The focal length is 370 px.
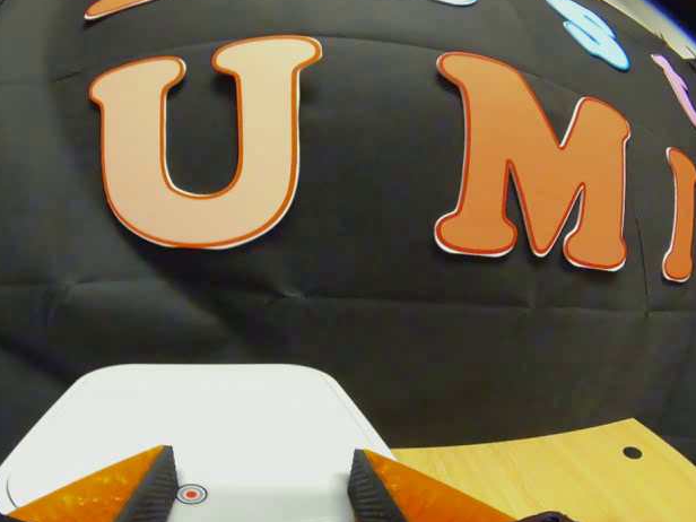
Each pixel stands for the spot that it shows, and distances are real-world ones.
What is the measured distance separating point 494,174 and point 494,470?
549 millimetres

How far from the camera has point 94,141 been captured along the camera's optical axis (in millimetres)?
391

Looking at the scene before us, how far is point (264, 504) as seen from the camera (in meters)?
0.123

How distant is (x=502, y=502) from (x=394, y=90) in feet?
2.294

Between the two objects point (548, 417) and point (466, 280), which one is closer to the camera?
point (466, 280)

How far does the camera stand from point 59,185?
38.9cm

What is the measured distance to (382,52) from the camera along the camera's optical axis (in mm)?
413

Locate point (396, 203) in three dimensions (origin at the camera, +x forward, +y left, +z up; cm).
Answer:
(44.8, -6.2, 8.1)

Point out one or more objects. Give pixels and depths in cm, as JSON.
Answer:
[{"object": "small white desktop garbage bin", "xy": [219, 480], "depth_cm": 13.5}]

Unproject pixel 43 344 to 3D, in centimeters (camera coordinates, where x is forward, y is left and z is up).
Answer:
(40.8, 47.7, -13.7)

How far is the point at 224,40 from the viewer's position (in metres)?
0.393

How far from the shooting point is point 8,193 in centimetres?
36.1

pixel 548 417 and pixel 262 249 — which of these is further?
pixel 548 417

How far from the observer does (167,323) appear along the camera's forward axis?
45.2 centimetres

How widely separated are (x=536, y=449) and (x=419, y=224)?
559mm

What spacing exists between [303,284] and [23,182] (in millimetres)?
462

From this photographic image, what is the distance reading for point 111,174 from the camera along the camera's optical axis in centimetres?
39.9
